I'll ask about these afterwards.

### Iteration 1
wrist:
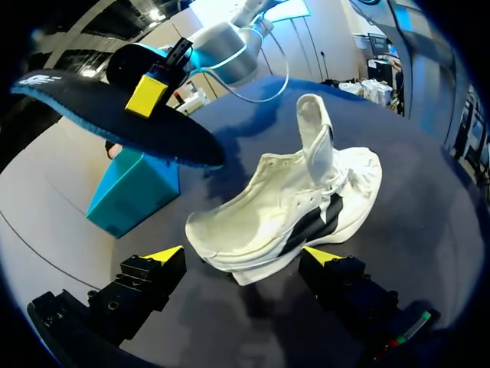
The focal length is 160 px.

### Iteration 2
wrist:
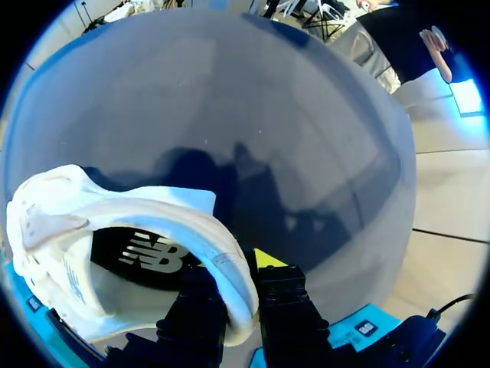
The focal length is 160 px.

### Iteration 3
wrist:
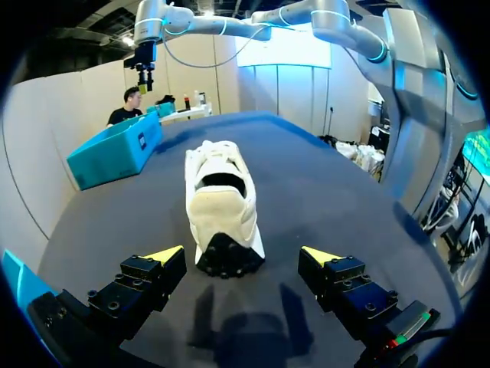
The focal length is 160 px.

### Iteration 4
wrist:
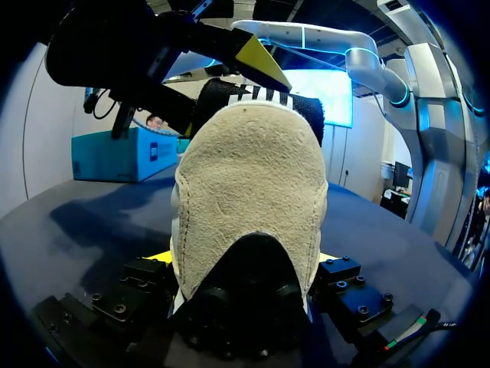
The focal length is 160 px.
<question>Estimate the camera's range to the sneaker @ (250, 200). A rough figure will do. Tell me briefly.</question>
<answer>About 6 centimetres.</answer>
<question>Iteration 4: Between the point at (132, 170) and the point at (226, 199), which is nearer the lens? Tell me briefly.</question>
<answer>The point at (226, 199) is the nearer one.</answer>
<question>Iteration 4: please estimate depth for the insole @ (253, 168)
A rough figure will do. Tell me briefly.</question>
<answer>Maybe 6 centimetres.</answer>
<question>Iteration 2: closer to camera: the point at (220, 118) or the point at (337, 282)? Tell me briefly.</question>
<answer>The point at (220, 118), it seems.</answer>
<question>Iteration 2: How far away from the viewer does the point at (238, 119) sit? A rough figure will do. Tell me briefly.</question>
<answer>The depth is 18 centimetres.</answer>
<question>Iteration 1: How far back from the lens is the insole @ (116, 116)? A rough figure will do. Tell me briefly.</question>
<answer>The insole @ (116, 116) sits about 7 centimetres away.</answer>
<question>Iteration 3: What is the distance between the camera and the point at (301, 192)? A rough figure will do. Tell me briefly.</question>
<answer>Its depth is about 32 centimetres.</answer>
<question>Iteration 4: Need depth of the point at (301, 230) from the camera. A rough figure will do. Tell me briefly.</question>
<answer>Approximately 7 centimetres.</answer>
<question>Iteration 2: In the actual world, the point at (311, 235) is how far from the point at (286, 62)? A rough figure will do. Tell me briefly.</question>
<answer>26 centimetres</answer>
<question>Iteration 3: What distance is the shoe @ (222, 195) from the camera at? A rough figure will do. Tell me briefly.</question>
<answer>Somewhere near 13 centimetres.</answer>
